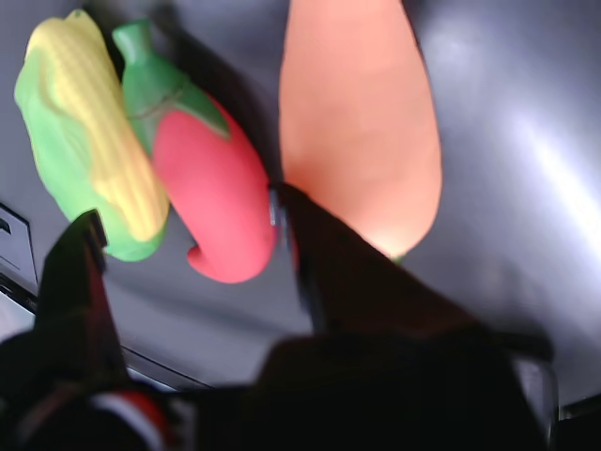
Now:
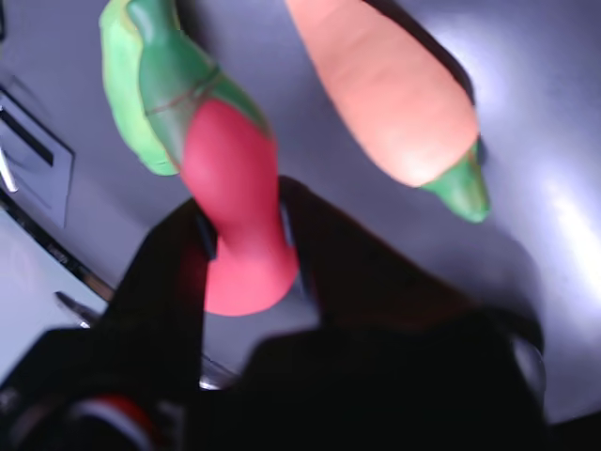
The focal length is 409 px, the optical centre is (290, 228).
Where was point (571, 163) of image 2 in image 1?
[591, 203]
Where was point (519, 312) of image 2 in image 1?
[528, 333]
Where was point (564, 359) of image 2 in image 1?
[574, 360]
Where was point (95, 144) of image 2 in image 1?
[46, 214]
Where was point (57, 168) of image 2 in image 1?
[16, 236]
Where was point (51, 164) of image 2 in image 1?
[8, 232]
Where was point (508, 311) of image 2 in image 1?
[516, 334]
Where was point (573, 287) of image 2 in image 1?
[584, 307]
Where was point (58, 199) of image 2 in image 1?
[25, 262]
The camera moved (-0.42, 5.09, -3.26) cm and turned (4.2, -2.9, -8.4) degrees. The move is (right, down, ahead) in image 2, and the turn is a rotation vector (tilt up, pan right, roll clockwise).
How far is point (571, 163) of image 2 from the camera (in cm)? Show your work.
In image 1: (591, 203)
Lens distortion: too large to triangulate
Depth: about 15.9 cm
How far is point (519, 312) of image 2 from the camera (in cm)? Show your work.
In image 1: (528, 333)
Lens distortion: too large to triangulate
Depth: about 24.4 cm
